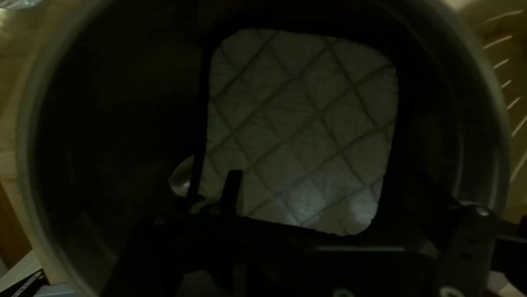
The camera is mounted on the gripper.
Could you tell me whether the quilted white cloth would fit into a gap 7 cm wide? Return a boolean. False
